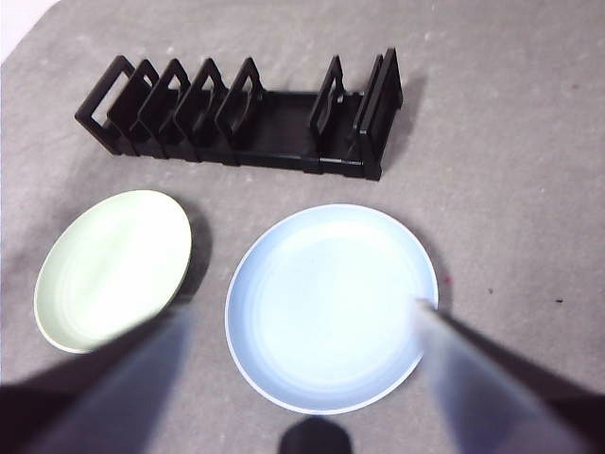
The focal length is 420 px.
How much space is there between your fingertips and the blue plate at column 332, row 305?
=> That's about 28.2 cm.
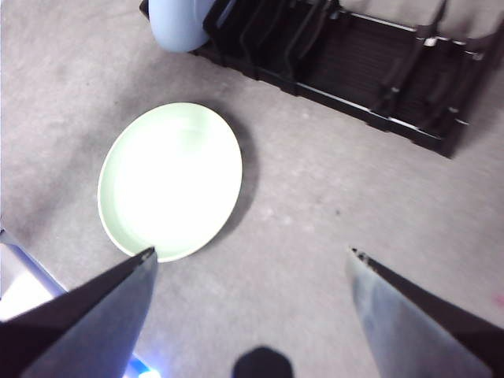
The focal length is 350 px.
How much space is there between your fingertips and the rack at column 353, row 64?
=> That's about 33.9 cm.
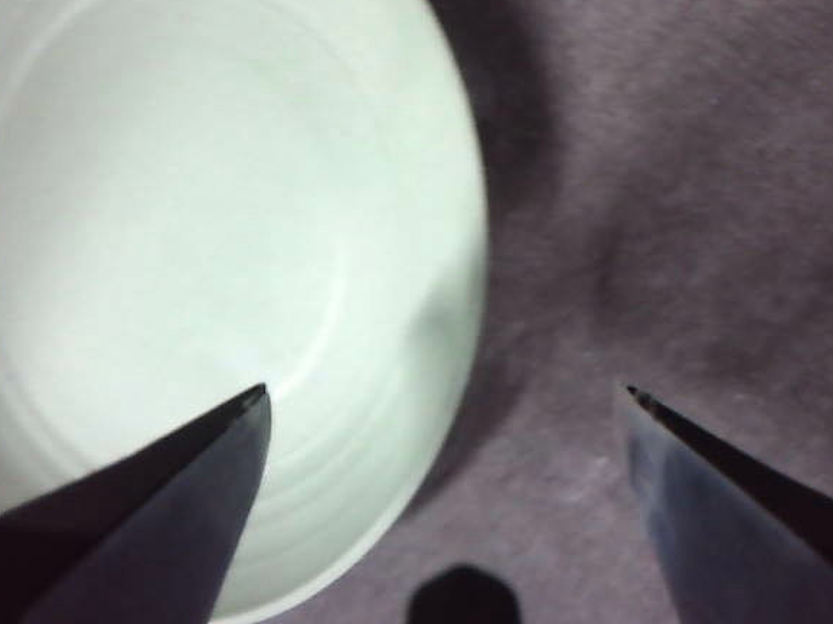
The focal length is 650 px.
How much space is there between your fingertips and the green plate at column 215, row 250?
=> That's about 9.1 cm.
